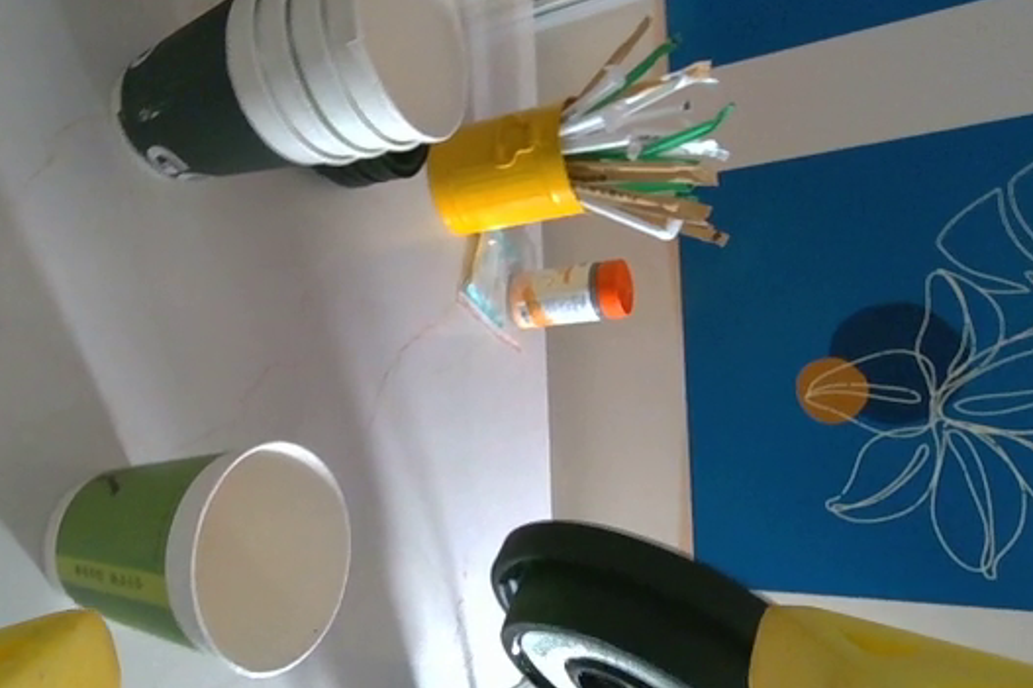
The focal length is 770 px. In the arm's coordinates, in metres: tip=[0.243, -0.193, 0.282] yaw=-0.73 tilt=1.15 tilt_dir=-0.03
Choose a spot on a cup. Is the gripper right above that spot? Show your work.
Cup: pixel (138, 559)
Going straight down, the gripper lands: left of the image
Error right in the image ≈ 0.109 m
Error up in the image ≈ -0.002 m
Image right, in the arm's axes = (cos(yaw), sin(yaw)) = (cos(-0.73), sin(-0.73)) = (0.745, -0.667)
Image up, in the arm's axes = (-sin(yaw), cos(yaw)) = (0.667, 0.745)
Move = error right * image right + error up * image up = 0.109 * (0.745, -0.667) + (-0.002) * (0.667, 0.745) = (0.080, -0.074) m
New position = tip + move = (0.243, -0.193) + (0.080, -0.074) = (0.323, -0.267) m
Length of the move = sqrt(0.080^2 + (-0.074)^2) = 0.109 m
Lined up (within 0.02 m)? 0.109 >= 0.02, so no
